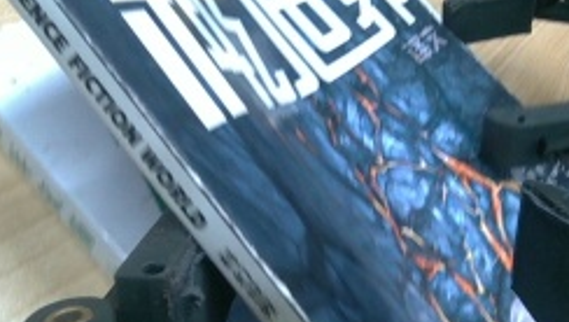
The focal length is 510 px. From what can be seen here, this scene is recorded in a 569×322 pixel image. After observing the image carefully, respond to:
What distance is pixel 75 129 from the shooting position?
0.127 meters

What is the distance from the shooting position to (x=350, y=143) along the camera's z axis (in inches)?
6.21

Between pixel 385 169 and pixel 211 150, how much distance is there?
76mm

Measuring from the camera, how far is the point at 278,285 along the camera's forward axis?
0.091 metres

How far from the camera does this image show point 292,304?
90mm

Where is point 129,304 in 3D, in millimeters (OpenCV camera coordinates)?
(-21, 20, 70)

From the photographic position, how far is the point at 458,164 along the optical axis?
177 mm

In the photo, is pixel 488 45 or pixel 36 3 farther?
pixel 488 45

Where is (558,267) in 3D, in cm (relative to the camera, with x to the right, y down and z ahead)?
(4.6, 1.8, 8.1)

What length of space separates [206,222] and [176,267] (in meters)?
0.014

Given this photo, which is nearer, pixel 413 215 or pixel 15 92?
pixel 15 92

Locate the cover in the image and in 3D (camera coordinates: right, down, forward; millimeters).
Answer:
(329,178), at (13, 5, 141)

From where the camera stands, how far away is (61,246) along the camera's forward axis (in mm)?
130

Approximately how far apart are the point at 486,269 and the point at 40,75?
0.453 feet

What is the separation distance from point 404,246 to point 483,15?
0.129 meters

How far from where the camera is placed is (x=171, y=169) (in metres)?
0.093

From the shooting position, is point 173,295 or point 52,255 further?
point 52,255

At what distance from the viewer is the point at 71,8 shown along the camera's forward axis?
0.093m
